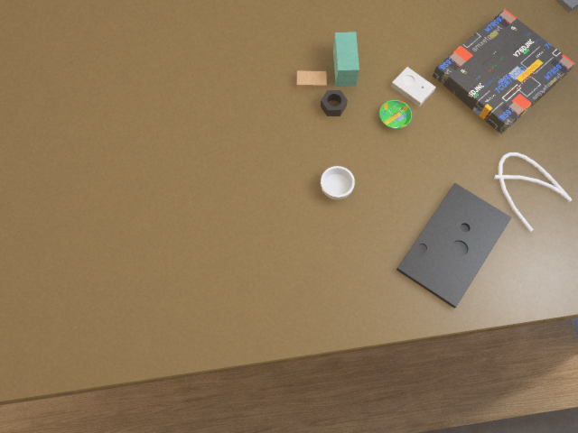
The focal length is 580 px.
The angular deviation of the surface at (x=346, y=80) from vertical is 0°.
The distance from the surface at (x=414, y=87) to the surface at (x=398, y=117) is 60 mm.
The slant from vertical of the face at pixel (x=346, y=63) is 90°.
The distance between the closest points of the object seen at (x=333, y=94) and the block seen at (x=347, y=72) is 20 mm.
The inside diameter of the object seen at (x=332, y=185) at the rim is 47 mm.
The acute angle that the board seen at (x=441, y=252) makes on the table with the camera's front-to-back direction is 35°.
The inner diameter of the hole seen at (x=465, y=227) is 15 mm.
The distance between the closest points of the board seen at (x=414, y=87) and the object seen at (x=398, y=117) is 18 mm.
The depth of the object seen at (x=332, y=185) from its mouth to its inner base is 18 mm.
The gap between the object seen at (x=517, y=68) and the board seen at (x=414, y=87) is 20 mm.
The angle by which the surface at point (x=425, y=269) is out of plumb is 90°.
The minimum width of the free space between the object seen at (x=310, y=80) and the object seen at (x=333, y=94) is 16 mm.
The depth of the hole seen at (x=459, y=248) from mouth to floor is 5 mm.
